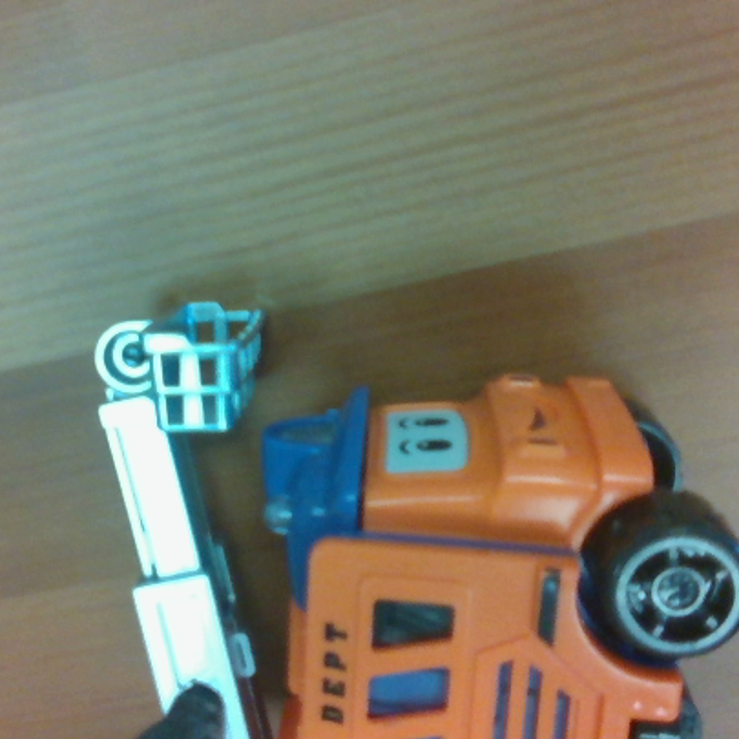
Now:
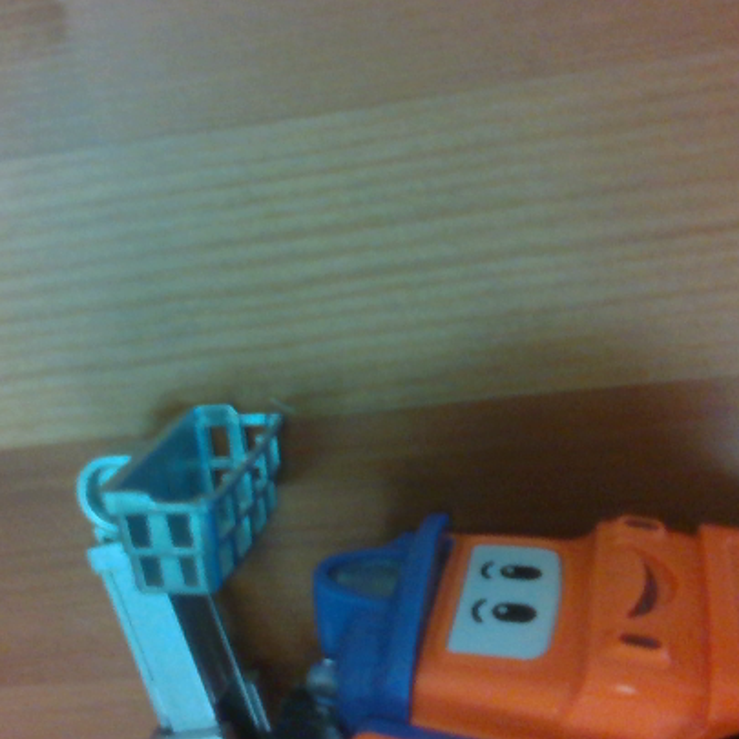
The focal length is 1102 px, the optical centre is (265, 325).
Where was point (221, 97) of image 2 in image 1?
[192, 31]
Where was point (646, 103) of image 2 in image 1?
[543, 3]
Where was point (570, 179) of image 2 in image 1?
[489, 74]
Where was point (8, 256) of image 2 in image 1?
[19, 188]
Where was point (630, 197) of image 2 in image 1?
[540, 85]
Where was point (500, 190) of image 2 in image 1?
[433, 89]
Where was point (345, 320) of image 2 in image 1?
[314, 216]
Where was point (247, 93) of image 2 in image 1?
[214, 26]
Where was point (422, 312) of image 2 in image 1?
[378, 203]
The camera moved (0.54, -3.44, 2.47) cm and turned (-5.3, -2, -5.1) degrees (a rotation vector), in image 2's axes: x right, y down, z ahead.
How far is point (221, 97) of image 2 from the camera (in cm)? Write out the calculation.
Same point in image 1: (192, 31)
Lens distortion: small
Without the rotation = (192, 31) rotated by (5.3, 2, 5.1) degrees = (261, -85)
Disparity in y = -85 - 97 = -182 px
Pixels from centre = -85 - 325 = -410 px
Depth = (focal length * move down - pixels from centre * move ahead) / disparity = (1102 * (-3.44) - (-410) * 2.47) / (-182) = (-3790.88 - (-1012.7)) / (-182) = -2778.18 / (-182) = 15.3 cm
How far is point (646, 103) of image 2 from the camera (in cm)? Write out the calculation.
Same point in image 1: (543, 3)
Lens distortion: small
Without the rotation = (543, 3) rotated by (5.3, 2, 5.1) degrees = (627, -86)
Disparity in y = -86 - 103 = -189 px
Pixels from centre = -86 - 325 = -411 px
Depth = (focal length * move down - pixels from centre * move ahead) / disparity = (1102 * (-3.44) - (-411) * 2.47) / (-189) = (-3790.88 - (-1015.17)) / (-189) = -2775.71 / (-189) = 14.7 cm
